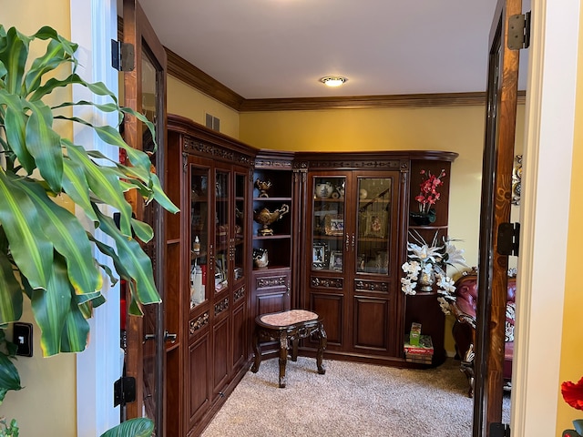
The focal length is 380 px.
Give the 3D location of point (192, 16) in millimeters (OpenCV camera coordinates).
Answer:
(-562, -1148, 2135)

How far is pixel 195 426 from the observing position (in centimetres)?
247

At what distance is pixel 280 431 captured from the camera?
2.58 metres

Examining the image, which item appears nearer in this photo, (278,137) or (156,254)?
(156,254)

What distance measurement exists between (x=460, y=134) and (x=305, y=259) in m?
2.02

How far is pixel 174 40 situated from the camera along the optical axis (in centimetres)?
246

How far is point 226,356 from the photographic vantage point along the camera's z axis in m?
3.02

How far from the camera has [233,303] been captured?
123 inches

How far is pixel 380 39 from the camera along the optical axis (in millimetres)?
2408

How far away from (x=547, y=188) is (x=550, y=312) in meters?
0.31

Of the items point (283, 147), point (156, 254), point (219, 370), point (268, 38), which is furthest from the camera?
point (283, 147)

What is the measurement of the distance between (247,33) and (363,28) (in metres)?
0.72

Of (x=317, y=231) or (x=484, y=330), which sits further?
(x=317, y=231)

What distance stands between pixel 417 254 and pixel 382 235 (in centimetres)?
38

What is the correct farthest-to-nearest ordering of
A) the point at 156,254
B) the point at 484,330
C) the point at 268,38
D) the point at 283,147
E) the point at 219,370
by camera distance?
1. the point at 283,147
2. the point at 219,370
3. the point at 268,38
4. the point at 156,254
5. the point at 484,330

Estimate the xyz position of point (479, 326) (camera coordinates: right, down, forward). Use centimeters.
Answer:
(67, 38, 133)

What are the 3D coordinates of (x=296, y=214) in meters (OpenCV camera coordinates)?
(0.05, -0.04, 3.77)

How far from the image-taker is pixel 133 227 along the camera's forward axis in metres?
0.91

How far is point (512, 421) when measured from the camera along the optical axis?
0.99 m

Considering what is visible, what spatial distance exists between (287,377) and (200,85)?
2.68 meters

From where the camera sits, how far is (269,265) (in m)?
3.88

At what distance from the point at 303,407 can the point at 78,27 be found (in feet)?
9.18

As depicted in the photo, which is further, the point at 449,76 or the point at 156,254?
the point at 449,76
